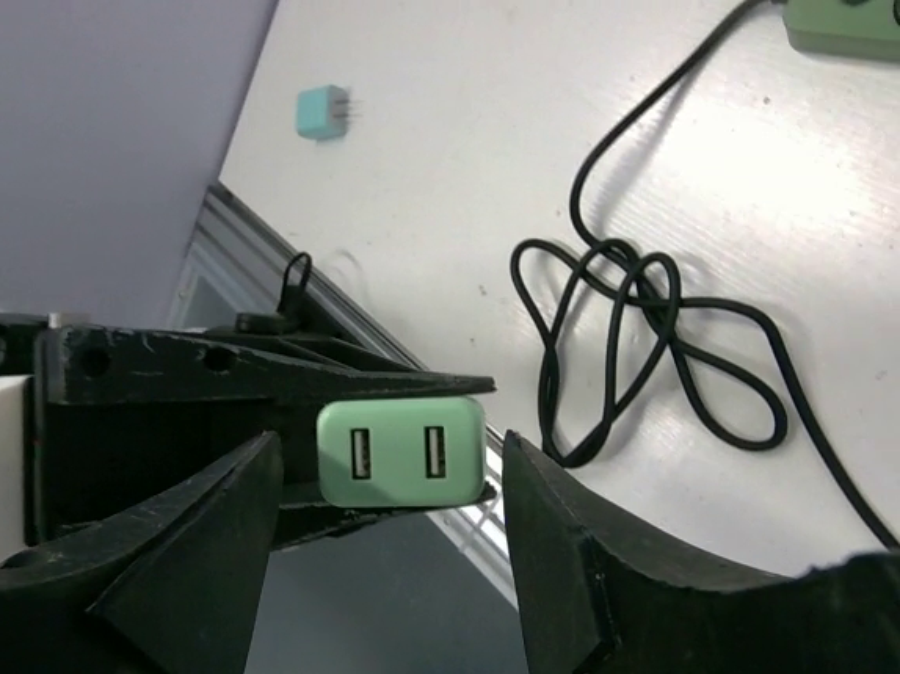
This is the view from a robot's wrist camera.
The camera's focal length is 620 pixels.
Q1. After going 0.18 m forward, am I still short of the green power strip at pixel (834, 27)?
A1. Yes.

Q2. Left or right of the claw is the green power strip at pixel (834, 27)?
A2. Right.

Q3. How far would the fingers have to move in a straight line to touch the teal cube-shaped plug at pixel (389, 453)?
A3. About 0.1 cm.

